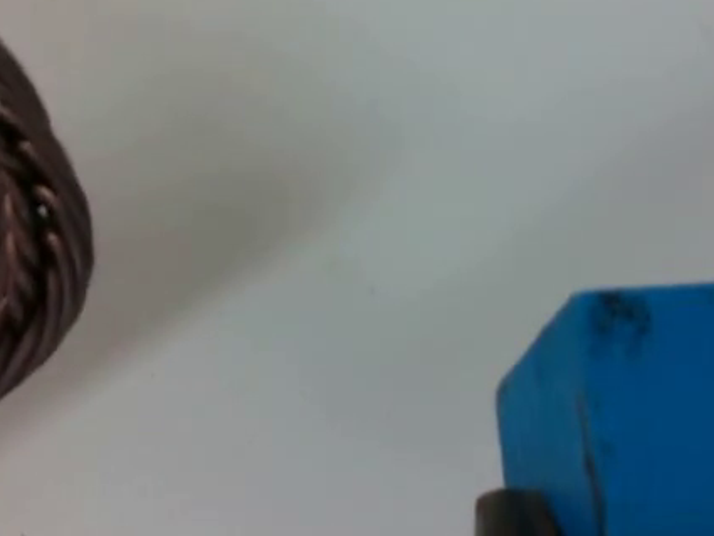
[INFO] pixel x=585, y=365 depth estimate: 10 centimeters
[INFO] pixel x=341, y=135 distance from lens: 44 centimeters
[INFO] the bench seen at x=348, y=106–pixel x=118, y=180 distance: 10 centimeters
[INFO] Distance (pixel x=348, y=51, pixel x=190, y=355): 15 centimeters
[INFO] depth of the bench seen at x=348, y=106: 45 centimeters
[INFO] pixel x=78, y=518 camera distance: 40 centimeters
[INFO] camera range to pixel x=118, y=180: 44 centimeters
